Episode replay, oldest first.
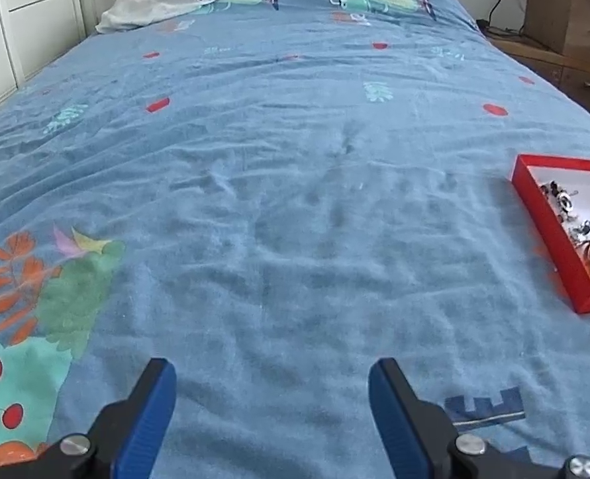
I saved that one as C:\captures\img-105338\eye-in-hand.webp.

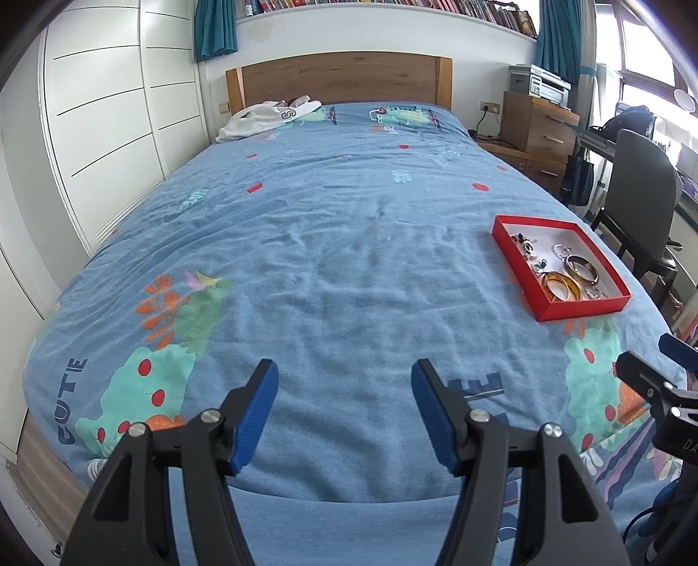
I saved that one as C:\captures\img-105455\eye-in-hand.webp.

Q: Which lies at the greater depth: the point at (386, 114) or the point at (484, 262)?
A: point at (386, 114)
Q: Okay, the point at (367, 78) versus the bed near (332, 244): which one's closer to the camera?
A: bed near (332, 244)
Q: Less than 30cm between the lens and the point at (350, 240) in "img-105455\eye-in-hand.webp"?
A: no
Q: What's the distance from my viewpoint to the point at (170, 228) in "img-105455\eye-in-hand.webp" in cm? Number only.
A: 48.2
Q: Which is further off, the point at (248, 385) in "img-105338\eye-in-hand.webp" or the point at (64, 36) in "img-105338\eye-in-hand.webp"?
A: point at (64, 36) in "img-105338\eye-in-hand.webp"
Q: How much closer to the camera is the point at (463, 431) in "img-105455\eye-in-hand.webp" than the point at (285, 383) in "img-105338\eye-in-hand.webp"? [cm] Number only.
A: 18.8
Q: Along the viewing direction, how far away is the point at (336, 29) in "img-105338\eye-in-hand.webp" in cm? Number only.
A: 99.4
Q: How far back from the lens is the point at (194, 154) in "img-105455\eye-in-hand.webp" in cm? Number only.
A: 152.2
